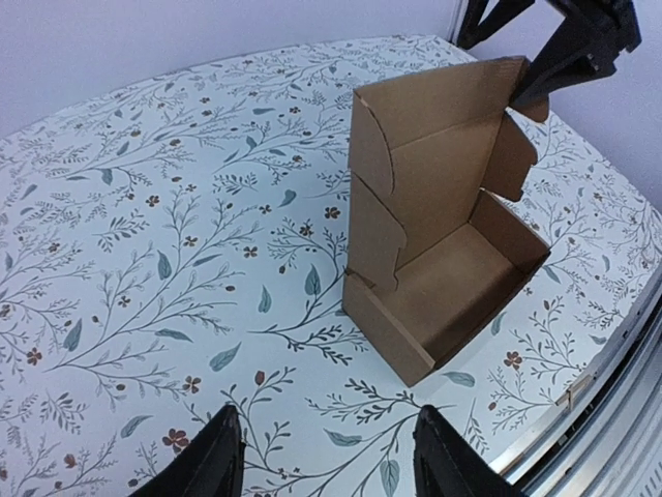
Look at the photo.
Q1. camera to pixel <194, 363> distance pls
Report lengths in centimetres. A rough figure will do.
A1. 26 centimeters

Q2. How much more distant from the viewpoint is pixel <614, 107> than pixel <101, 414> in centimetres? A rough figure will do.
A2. 27 centimeters

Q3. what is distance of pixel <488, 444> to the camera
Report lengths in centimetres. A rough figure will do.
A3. 23 centimeters

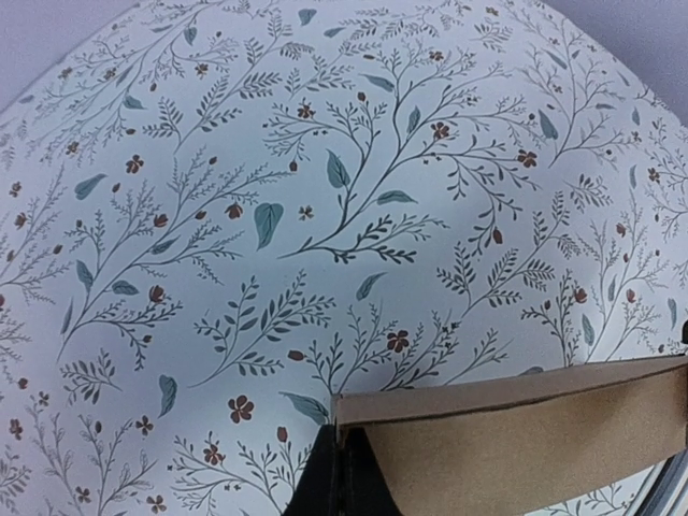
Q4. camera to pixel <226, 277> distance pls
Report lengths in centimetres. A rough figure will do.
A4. 23 centimeters

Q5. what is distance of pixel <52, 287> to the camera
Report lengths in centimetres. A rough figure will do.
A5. 22 centimeters

